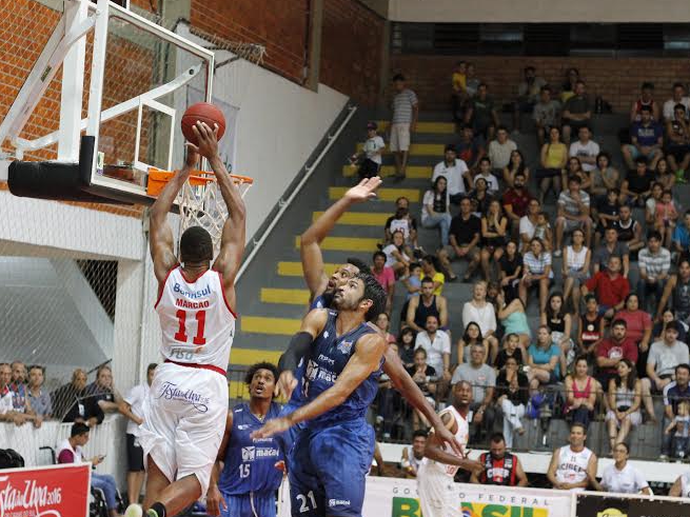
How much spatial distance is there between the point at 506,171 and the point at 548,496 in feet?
26.5

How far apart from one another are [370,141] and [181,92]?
8897mm

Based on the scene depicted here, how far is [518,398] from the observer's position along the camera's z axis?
16028 mm

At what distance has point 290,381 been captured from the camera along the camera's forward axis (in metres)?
6.40

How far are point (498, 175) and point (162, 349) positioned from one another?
1428 centimetres

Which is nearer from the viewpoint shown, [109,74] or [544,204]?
[109,74]

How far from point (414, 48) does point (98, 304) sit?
9768 mm

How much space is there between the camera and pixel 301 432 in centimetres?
750

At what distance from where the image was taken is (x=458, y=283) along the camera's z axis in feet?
63.0

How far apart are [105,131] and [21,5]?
12.0 feet

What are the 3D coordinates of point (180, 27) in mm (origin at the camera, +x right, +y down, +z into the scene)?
(-2240, -3145, 17123)

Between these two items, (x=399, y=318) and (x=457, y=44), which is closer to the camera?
(x=399, y=318)

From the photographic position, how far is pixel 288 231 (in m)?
20.8

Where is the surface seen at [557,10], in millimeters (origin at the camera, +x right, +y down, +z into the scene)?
(4039, -4720, 23948)

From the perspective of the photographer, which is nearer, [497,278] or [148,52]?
[148,52]

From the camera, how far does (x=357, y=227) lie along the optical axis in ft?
69.8

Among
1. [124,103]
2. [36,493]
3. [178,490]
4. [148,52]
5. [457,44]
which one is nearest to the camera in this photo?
[178,490]

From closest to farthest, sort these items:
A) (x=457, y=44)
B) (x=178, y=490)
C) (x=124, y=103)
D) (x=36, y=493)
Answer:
1. (x=178, y=490)
2. (x=124, y=103)
3. (x=36, y=493)
4. (x=457, y=44)

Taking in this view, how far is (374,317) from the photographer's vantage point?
7.50m

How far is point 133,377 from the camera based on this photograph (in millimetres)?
16727

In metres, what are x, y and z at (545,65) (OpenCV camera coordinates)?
(3.91, -3.76, 24.62)

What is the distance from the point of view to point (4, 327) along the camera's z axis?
18.3 meters

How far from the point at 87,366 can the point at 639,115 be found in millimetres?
10097
